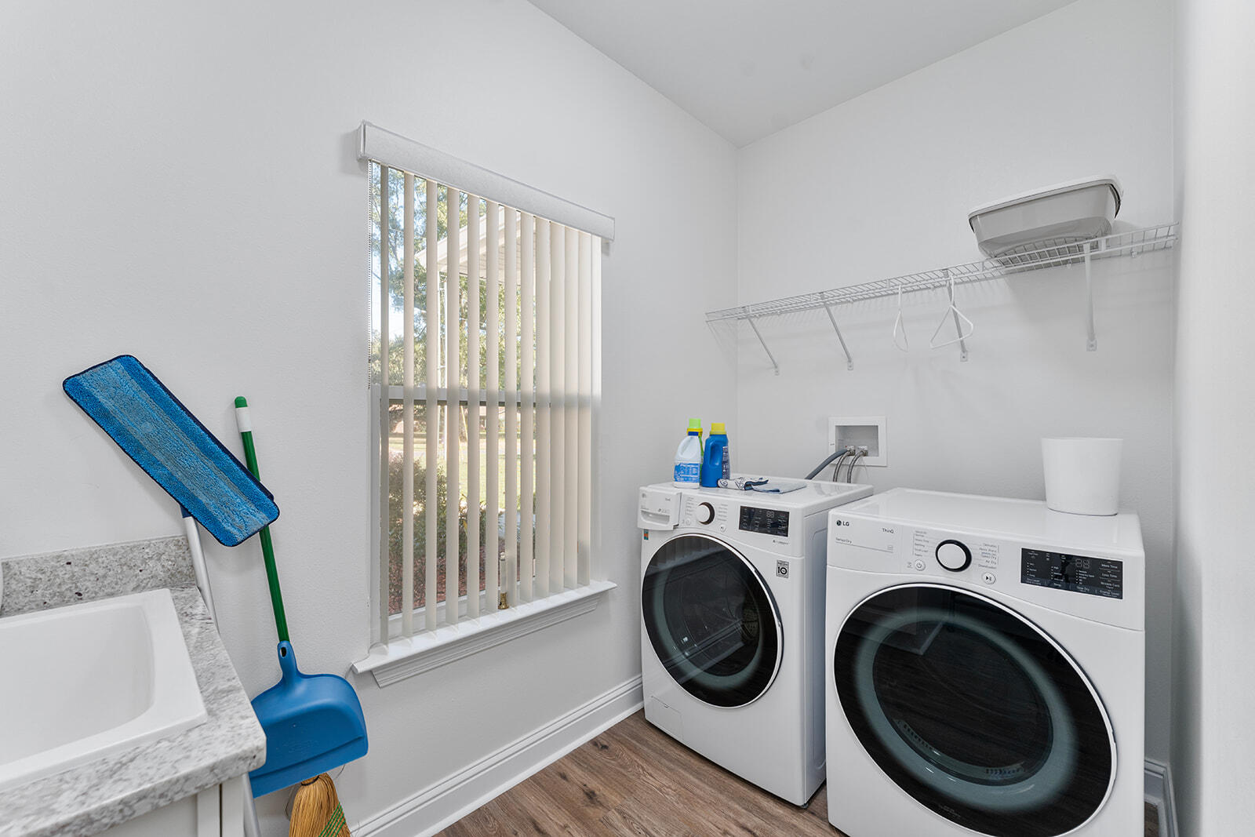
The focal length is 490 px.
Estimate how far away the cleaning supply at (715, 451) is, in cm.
212.0
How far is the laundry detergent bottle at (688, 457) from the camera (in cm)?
208.0
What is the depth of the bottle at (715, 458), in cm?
212.0
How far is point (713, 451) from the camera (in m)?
2.078
